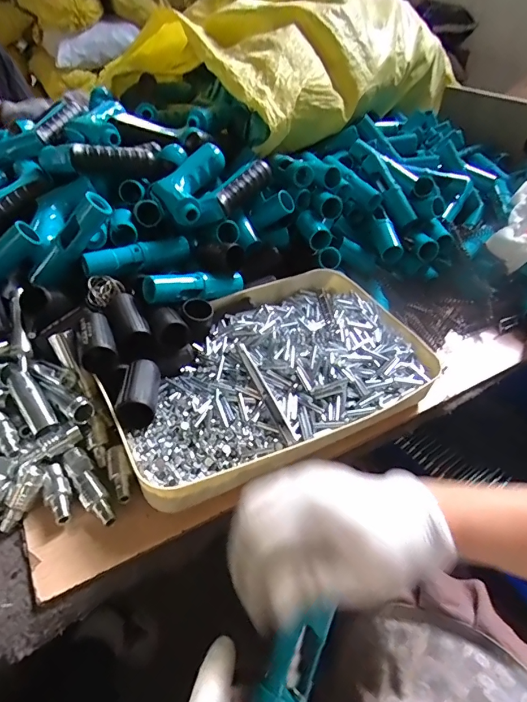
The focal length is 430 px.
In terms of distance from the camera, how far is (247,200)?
0.550m

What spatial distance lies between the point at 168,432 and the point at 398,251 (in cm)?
39.1

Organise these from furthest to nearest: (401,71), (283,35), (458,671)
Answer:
1. (401,71)
2. (283,35)
3. (458,671)

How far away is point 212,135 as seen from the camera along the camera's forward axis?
0.613 m

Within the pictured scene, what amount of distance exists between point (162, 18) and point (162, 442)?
0.779 meters

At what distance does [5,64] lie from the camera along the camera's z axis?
4.309 feet

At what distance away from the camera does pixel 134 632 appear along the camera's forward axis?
74.7cm

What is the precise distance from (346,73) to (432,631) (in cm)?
76.4

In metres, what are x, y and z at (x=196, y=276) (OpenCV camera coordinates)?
(-0.075, -0.083, 0.479)

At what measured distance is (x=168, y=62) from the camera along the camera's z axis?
82.0cm

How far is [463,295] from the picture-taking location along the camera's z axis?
0.612m

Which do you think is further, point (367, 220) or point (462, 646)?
point (367, 220)

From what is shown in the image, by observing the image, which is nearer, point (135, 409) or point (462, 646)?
point (135, 409)

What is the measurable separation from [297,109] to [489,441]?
24.69 inches

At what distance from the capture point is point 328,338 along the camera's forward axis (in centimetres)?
44.6

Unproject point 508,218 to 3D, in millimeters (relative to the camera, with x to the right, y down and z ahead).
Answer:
(380, -205, 666)

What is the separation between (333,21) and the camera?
0.678 metres

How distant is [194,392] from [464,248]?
0.440m

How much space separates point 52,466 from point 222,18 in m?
0.768

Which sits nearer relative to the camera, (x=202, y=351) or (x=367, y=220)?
(x=202, y=351)

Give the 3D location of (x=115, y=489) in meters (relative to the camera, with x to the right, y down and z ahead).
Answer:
(-0.125, 0.117, 0.363)

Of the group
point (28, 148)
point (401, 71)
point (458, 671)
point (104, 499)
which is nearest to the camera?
point (104, 499)

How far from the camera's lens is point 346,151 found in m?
0.696
